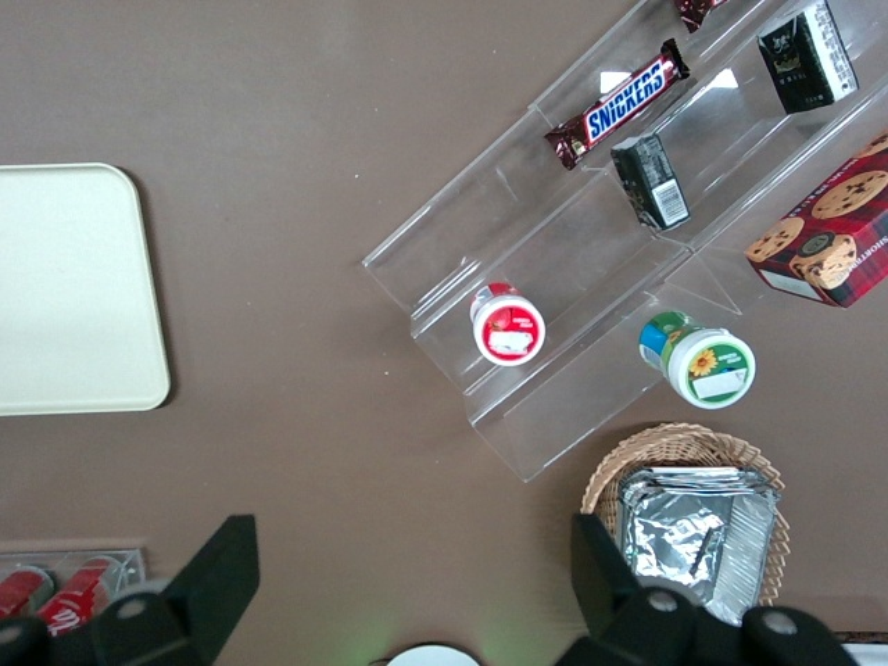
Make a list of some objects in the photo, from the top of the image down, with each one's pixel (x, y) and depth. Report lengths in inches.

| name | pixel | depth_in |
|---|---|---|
| chocolate bar | [576, 136] | 18.1 |
| chocolate bar | [645, 172] | 16.3 |
| clear acrylic shelf | [573, 244] | 22.2 |
| white tub red lid | [508, 330] | 15.1 |
| wicker basket | [677, 444] | 24.1 |
| foil-wrapped package | [705, 530] | 23.2 |

